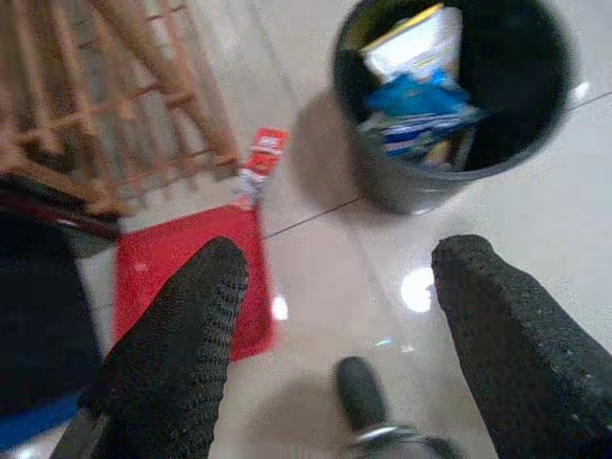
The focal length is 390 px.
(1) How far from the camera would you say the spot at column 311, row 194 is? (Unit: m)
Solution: The depth is 0.679 meters.
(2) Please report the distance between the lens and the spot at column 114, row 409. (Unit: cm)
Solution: Looks like 6.5 centimeters.
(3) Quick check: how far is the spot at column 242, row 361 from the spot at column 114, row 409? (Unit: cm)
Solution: About 60.9 centimeters.
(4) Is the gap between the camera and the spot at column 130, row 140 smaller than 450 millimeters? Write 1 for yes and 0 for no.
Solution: 0
